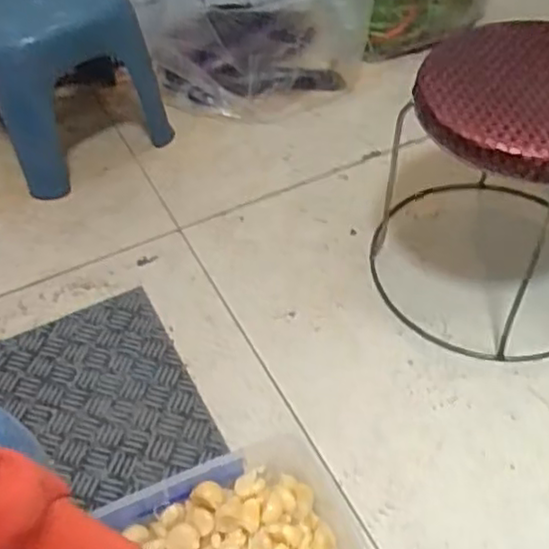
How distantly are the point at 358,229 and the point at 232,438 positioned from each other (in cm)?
39.1

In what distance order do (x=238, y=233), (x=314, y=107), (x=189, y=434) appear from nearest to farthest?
1. (x=189, y=434)
2. (x=238, y=233)
3. (x=314, y=107)

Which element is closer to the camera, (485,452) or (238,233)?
(485,452)

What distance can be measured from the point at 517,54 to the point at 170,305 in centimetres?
56.2

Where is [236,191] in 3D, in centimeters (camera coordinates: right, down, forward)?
(-6.3, -13.7, 114.7)

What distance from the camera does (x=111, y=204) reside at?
1.131 metres

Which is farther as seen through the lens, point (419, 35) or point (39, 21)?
point (419, 35)

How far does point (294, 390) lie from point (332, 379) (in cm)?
5.3

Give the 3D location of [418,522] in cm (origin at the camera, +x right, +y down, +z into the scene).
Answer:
(16.2, 27.9, 77.3)

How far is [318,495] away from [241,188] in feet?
1.860

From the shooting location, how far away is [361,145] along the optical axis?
1.207 metres

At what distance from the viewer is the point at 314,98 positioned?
130.0 centimetres

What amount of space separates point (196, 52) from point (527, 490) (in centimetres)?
87.3

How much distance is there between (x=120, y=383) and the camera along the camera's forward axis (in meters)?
0.913

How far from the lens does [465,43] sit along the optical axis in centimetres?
85.4

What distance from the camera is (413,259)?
1.023m

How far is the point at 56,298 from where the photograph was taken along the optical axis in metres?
1.003

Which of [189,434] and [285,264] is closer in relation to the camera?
[189,434]

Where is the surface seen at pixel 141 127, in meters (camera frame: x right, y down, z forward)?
(-0.239, -0.265, 1.255)

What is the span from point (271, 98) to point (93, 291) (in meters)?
0.501

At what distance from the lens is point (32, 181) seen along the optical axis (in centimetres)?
112.9

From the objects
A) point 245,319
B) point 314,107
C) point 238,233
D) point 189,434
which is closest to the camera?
point 189,434

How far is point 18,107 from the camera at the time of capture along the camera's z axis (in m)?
1.049
